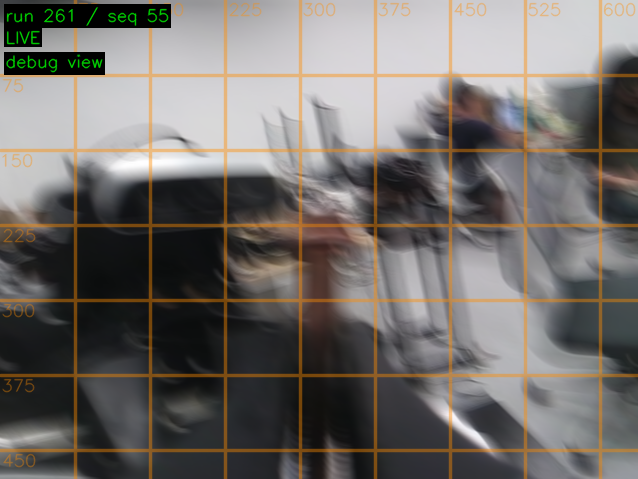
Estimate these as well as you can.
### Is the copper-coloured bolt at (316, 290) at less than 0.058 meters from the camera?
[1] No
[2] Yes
1

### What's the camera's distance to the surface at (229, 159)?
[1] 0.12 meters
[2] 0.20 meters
2

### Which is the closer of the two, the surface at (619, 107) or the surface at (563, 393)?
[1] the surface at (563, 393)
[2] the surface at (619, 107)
1

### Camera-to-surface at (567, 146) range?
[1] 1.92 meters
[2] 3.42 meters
2

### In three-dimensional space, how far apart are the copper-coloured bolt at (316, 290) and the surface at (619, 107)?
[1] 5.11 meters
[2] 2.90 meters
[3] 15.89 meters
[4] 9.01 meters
2

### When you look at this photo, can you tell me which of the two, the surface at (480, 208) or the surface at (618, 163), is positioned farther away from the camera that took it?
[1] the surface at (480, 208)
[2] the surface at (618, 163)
1

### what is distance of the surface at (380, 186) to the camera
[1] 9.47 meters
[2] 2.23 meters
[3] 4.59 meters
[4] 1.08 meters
2

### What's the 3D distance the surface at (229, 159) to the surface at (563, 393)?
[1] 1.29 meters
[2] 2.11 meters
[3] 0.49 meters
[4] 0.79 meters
2

